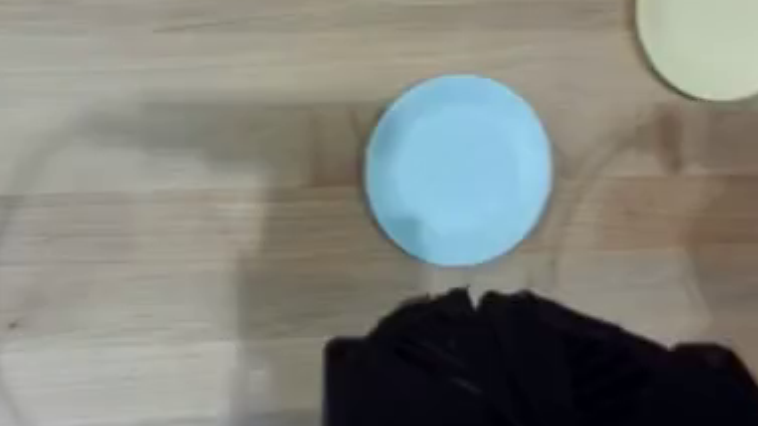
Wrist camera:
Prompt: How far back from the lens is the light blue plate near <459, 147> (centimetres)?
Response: 44.2

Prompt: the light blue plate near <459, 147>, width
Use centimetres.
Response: 11.4

